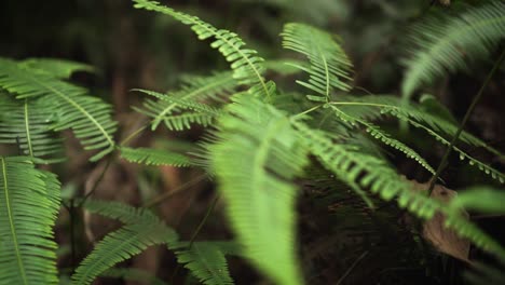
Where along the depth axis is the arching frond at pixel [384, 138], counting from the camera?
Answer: 0.705 meters
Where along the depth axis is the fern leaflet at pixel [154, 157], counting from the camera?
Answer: 0.823 meters
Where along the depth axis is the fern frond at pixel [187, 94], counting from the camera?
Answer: 0.920 meters
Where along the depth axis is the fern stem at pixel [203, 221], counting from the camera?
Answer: 0.787 meters
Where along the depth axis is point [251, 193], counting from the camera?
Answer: 0.530 meters
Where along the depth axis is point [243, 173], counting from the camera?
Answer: 0.545 meters
